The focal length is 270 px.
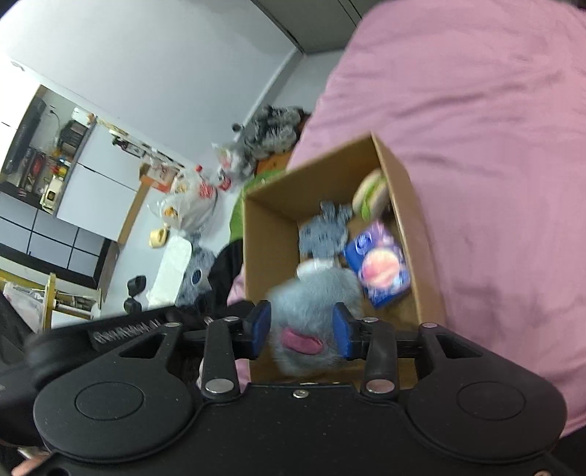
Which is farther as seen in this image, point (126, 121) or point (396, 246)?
point (126, 121)

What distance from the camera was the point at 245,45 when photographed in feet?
3.640

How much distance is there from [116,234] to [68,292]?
0.933m

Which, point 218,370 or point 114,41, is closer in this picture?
point 218,370

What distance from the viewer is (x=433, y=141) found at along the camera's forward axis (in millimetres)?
264

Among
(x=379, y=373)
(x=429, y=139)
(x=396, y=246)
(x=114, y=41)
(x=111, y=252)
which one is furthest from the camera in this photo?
(x=111, y=252)

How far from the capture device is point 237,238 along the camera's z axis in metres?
1.051

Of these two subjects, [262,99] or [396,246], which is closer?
[396,246]

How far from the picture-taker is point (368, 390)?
56mm

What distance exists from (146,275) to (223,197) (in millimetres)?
839

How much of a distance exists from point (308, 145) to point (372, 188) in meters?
0.183

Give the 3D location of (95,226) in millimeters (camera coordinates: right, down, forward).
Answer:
(-1739, -123, 1839)

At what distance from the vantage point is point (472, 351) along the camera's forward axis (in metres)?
0.067

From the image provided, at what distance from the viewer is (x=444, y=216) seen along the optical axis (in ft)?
0.790

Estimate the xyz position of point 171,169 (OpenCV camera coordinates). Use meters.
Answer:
(-0.809, -0.449, 1.539)

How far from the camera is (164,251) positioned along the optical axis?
1520 mm

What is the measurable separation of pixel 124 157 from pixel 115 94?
124.4 cm

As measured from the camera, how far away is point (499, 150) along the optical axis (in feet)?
0.705

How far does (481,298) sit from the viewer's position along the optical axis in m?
0.198

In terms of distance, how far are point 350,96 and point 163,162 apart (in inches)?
57.75

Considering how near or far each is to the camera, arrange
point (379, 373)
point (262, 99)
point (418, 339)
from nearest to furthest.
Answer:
point (379, 373) < point (418, 339) < point (262, 99)

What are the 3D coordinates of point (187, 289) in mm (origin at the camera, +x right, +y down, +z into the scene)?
(-534, 229, 1206)

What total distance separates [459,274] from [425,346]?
0.586 ft
